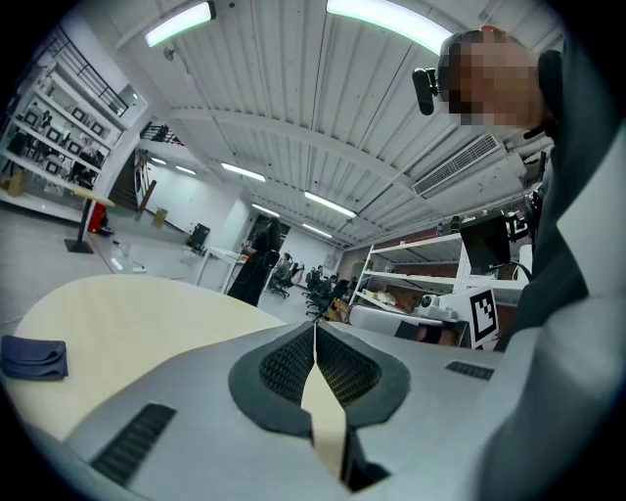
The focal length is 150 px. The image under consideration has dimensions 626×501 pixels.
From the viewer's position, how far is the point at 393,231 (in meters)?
3.76

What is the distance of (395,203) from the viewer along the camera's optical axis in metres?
2.83

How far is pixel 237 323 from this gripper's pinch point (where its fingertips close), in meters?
0.78

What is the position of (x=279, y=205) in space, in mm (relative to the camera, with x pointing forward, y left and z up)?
(5395, 1323, 1635)

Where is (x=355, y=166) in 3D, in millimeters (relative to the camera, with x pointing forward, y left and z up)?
(2441, -750, 1500)

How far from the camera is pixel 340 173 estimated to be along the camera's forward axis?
279.1 centimetres

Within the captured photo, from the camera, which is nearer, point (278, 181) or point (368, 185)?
point (368, 185)

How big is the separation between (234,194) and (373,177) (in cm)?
428.0

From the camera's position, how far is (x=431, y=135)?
50.91 inches

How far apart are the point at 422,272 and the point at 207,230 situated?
18.597 ft

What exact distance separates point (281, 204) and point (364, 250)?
135.85 inches

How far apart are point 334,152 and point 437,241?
193.8cm

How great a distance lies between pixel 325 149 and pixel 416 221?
256.2 cm

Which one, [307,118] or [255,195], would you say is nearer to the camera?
[307,118]

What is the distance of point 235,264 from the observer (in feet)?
7.12

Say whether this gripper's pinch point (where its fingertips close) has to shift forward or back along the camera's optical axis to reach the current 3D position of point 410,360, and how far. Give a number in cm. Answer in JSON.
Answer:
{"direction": "back", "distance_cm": 5.5}

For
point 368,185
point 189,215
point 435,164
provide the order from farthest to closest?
point 189,215 > point 368,185 > point 435,164

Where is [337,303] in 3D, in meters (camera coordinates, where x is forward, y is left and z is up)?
(3.026, -0.504, -1.168)

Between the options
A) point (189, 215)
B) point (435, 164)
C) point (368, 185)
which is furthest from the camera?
point (189, 215)

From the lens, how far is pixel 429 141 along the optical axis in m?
1.38

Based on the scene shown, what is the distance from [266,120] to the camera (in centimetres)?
201.2

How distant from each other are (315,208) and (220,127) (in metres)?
3.48

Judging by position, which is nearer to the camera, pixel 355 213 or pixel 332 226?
pixel 355 213

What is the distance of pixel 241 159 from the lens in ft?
11.35

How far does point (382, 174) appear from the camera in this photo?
82.92 inches

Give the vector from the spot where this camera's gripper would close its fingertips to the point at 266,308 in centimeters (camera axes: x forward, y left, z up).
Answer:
(288.2, 103.9, -123.7)

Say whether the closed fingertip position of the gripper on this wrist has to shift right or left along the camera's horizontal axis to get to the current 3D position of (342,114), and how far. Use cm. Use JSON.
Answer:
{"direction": "right", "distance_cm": 38.8}
